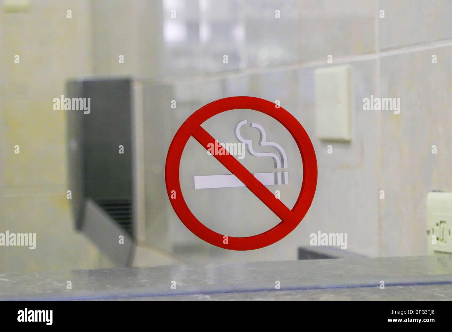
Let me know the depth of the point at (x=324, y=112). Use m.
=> I'd estimate 1.52 meters.
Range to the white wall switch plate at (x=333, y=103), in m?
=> Looks like 1.50 meters.
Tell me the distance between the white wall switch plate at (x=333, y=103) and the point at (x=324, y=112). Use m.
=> I'd say 0.03 meters.
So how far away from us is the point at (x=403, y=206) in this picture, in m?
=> Roughly 1.34 meters from the viewpoint.
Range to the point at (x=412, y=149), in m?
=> Roughly 1.32 meters.
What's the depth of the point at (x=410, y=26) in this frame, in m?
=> Close to 1.33 meters.
